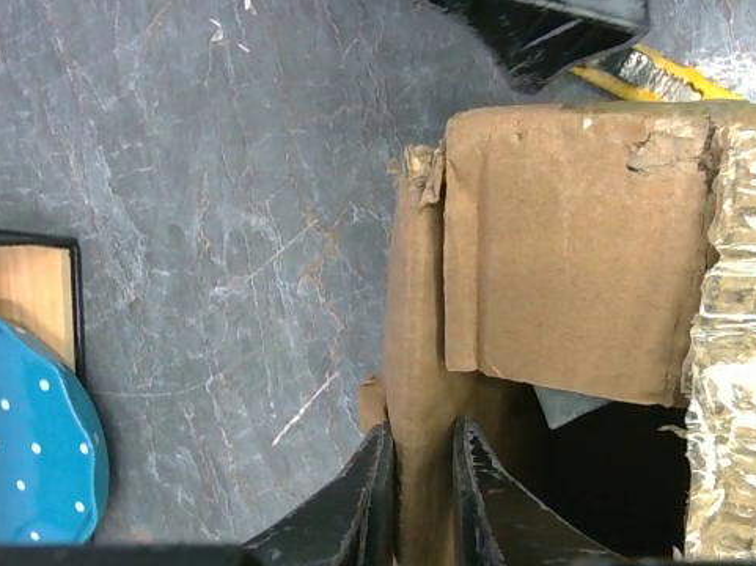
How far must the arm move sideways so the gripper is aligned with the box at (554, 257)?
A: left by 24 millimetres
B: right by 24 millimetres
Answer: B: right by 24 millimetres
If the gripper were to line up with the blue dotted plate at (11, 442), would it shift left or right?
A: left
B: right
Answer: A: left
If the end effector travels 340 millimetres straight along where it's pointed, does it stop short of the blue dotted plate?
A: Yes
B: No
Answer: B: No
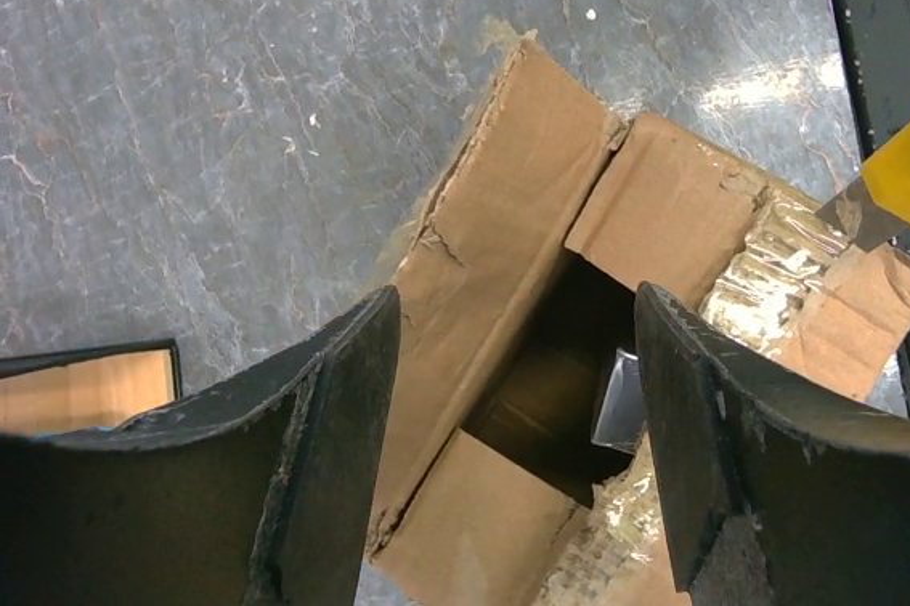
How far must the arm move sideways so the gripper is aligned with the box at (565, 206)? [millimeters]
Answer: right by 15 millimetres
If the gripper were to line up with the yellow utility knife, would it shift left or right?
A: left
B: right
Answer: B: right
If the end effector travels 21 millimetres straight along where it's pointed, does it stop short of the box at (565, 206)?
A: Yes
B: No
Answer: A: Yes
